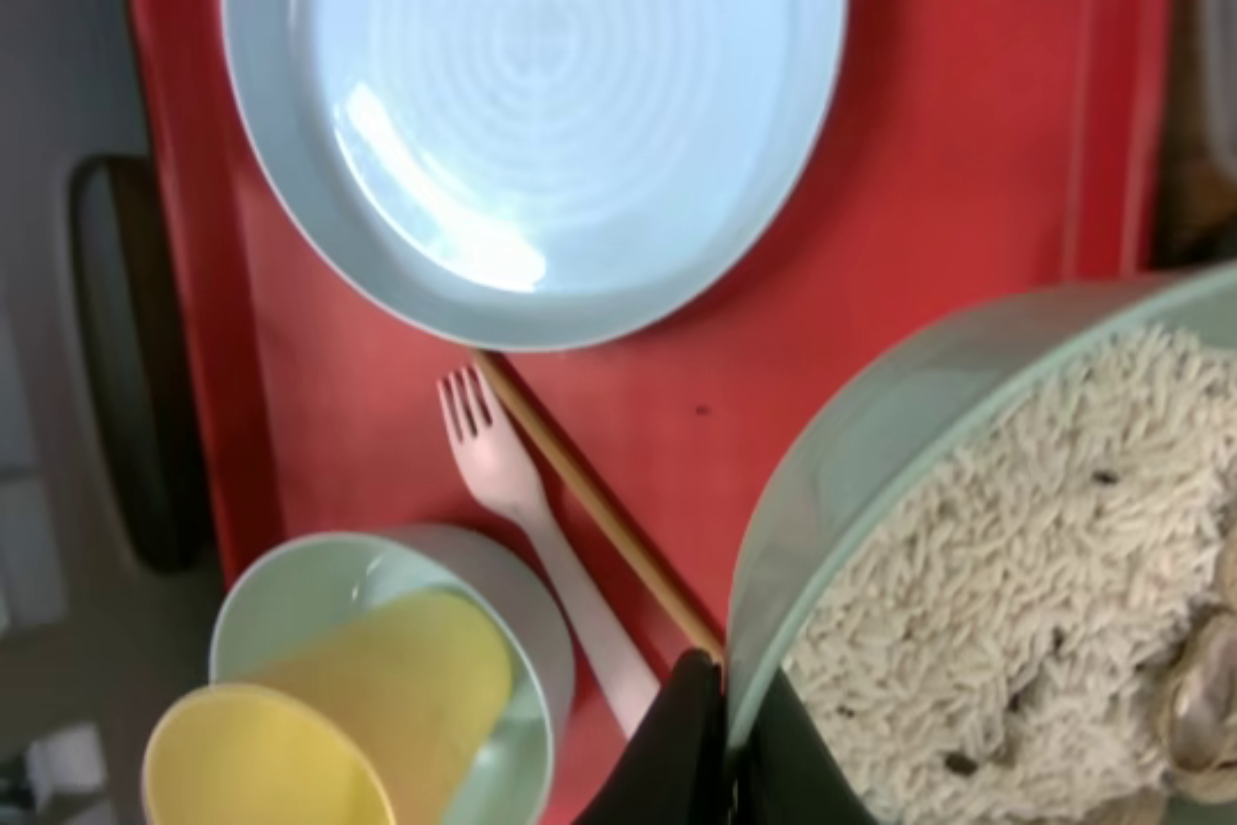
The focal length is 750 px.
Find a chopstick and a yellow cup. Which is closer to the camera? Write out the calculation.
Chopstick: at (553, 448), depth ≈ 24.3 cm
Yellow cup: at (333, 741), depth ≈ 19.3 cm
Compare the depths: 19.3 < 24.3
Closer to the camera: yellow cup
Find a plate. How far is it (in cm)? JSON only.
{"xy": [532, 156], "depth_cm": 22.7}
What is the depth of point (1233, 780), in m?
0.133
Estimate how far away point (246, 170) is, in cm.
25.1
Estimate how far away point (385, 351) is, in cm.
25.4
